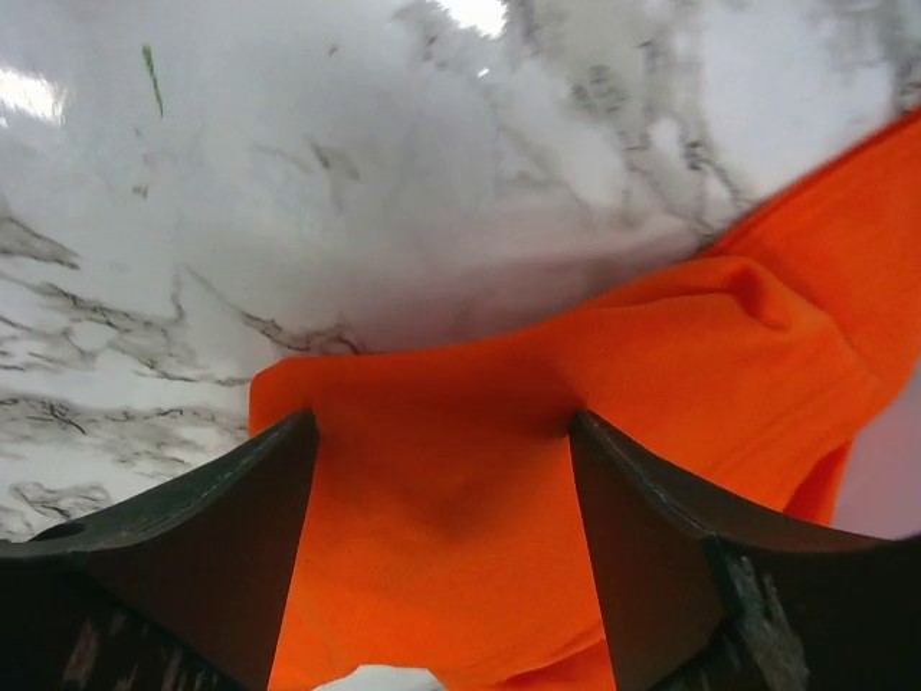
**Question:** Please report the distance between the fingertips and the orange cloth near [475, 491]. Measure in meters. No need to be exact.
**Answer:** Approximately 0.02 m

